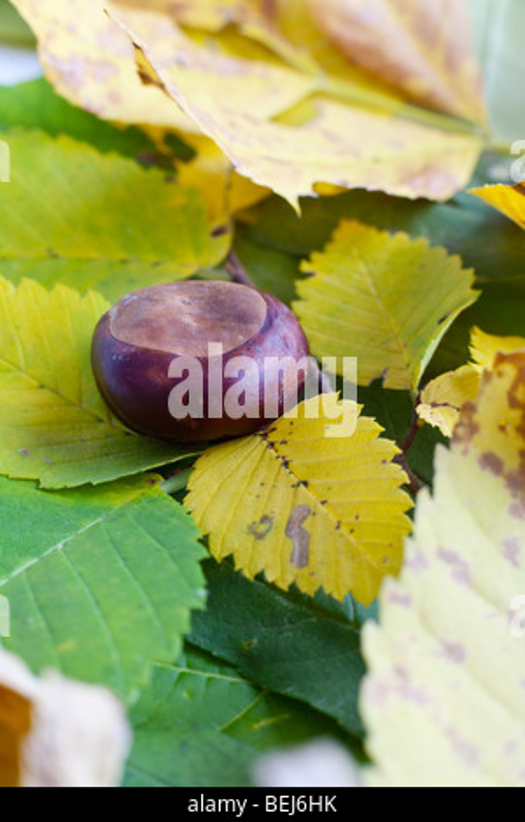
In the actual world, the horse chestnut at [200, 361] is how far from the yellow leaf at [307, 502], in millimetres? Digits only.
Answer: 24
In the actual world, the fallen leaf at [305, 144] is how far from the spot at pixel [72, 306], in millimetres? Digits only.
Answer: 65
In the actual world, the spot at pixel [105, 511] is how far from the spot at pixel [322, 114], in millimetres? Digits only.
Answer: 114
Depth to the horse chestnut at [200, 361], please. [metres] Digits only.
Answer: 0.172
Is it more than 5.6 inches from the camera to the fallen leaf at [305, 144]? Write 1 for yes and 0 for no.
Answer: 1
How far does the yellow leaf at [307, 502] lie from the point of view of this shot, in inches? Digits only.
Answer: 6.6
